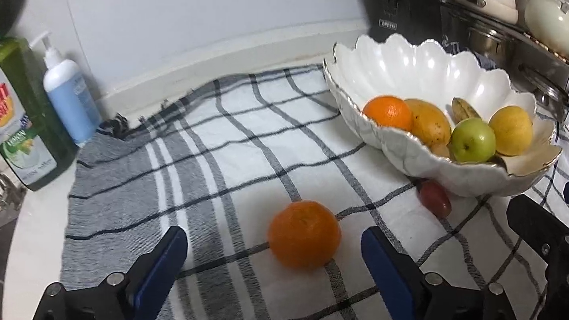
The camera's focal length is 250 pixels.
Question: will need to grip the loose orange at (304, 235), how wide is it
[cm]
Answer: about 4.6 centimeters

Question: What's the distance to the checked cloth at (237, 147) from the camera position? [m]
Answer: about 0.252 meters

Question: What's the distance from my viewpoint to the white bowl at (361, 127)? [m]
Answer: about 0.184 meters

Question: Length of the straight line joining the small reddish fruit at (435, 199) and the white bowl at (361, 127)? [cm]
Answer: about 8.6 centimeters

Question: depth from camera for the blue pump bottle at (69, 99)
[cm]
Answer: about 23.7 centimeters

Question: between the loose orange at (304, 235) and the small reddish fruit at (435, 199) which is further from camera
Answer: the small reddish fruit

